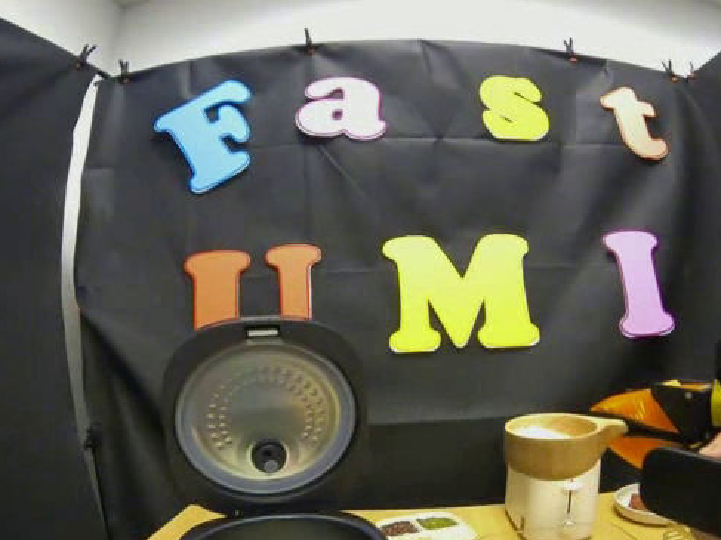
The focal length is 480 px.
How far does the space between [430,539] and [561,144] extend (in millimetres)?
1047

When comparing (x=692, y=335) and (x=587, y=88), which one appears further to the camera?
(x=587, y=88)

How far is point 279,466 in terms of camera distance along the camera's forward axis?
1.563 feet

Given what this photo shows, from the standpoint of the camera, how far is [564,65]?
114.7 centimetres

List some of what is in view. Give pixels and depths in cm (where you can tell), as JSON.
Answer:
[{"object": "wooden spoon", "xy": [564, 444]}, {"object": "toaster", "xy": [550, 503], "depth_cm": 58.4}]

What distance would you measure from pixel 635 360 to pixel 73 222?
1.37m

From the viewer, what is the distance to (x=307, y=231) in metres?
1.05

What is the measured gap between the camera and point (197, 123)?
1.12m

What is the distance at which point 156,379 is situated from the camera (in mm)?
946

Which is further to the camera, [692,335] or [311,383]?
[692,335]

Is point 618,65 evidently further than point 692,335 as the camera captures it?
Yes

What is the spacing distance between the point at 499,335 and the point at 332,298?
1.228 feet

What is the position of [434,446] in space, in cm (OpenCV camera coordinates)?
(16.4, 41.2, 92.3)

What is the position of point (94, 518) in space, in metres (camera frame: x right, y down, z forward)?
(-0.615, 0.621, 0.815)

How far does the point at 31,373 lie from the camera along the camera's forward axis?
0.80 meters

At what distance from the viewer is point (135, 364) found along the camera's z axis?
949 millimetres

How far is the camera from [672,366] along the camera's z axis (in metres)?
0.90

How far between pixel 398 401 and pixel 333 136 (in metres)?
0.71
